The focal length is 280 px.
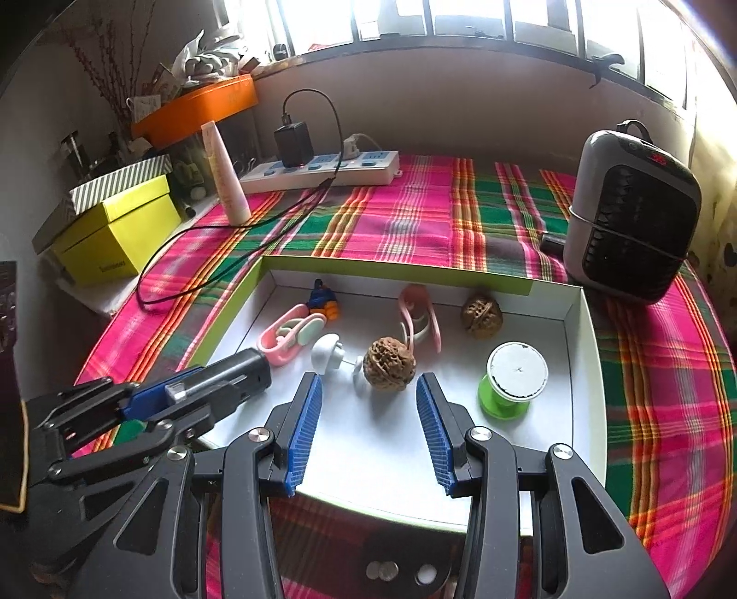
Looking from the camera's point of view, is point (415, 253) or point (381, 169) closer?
point (415, 253)

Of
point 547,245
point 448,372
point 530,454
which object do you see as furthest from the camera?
point 547,245

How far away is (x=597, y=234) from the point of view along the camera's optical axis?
5.89 inches

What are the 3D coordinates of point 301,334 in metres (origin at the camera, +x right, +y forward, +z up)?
(-0.042, 0.181, -0.017)

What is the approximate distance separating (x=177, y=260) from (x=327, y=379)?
0.942ft

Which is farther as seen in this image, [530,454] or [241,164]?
[241,164]

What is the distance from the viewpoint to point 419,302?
0.596ft

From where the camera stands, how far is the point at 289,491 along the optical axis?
64mm

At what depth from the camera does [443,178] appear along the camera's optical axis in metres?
0.346

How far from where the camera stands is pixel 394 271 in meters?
0.186

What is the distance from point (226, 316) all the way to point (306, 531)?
0.149 metres

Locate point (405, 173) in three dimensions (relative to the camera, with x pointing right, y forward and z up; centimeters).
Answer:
(5.5, 36.8, 19.2)

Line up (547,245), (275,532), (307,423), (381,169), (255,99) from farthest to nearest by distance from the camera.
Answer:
1. (255,99)
2. (381,169)
3. (547,245)
4. (275,532)
5. (307,423)

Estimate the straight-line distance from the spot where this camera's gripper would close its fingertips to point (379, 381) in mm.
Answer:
20

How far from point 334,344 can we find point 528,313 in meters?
0.131

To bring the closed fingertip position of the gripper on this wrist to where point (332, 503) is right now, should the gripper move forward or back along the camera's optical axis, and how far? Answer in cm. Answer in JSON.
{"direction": "back", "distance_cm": 3.2}

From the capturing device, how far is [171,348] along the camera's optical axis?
21.4 centimetres

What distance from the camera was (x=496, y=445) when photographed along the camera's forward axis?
0.232ft

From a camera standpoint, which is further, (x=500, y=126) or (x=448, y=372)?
(x=500, y=126)

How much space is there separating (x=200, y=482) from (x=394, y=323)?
15.5 cm

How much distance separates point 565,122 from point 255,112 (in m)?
0.615

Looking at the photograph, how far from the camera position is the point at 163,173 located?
0.357 meters

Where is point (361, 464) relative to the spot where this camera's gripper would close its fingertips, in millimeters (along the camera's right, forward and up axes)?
(-4, 8, -47)

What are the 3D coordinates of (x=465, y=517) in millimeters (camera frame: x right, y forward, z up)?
(50, 108, -105)

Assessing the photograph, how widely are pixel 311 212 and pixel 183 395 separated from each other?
0.263 metres

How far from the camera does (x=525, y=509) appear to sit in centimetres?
10.3

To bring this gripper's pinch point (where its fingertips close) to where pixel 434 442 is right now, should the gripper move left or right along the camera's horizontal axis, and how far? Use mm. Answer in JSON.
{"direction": "right", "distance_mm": 22}
